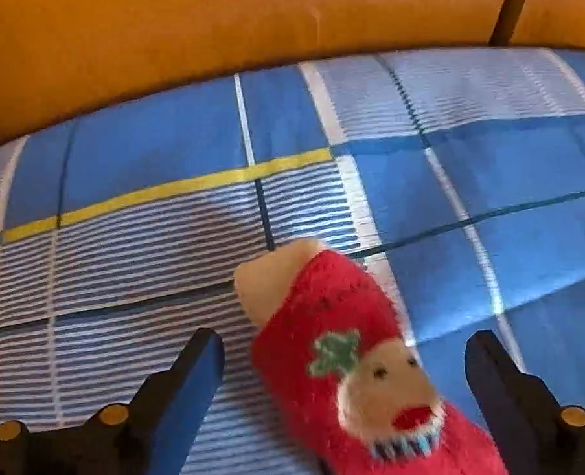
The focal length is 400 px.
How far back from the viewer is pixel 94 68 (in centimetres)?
19.4

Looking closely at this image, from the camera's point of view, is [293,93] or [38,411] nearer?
[38,411]

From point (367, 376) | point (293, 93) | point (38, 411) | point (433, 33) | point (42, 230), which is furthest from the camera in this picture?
point (433, 33)

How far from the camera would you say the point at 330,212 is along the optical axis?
0.521ft

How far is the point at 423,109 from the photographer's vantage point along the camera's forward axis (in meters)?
0.184

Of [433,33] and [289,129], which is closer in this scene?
[289,129]

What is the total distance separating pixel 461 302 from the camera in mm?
139

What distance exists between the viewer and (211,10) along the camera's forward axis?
183 millimetres

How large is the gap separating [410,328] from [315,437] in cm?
5.6

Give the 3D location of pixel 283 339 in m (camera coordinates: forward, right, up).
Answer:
(0.103, -0.003, -0.027)

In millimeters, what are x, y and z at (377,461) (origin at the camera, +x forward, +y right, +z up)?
(91, 21, -59)

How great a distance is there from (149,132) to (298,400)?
145mm

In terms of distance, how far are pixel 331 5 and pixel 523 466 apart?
0.736 ft

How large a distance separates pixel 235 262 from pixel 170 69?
0.129m

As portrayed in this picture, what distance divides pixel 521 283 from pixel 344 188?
0.083 meters

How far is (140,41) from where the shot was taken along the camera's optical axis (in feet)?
0.618

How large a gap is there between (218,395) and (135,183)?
0.099 metres

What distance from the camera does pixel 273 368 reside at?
0.105m

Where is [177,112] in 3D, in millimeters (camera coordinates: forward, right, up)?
(189, -59, 62)

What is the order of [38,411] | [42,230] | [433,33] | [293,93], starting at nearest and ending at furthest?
[38,411]
[42,230]
[293,93]
[433,33]

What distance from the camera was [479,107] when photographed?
18.5cm

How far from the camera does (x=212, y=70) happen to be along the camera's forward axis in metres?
0.216

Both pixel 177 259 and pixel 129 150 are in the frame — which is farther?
pixel 129 150
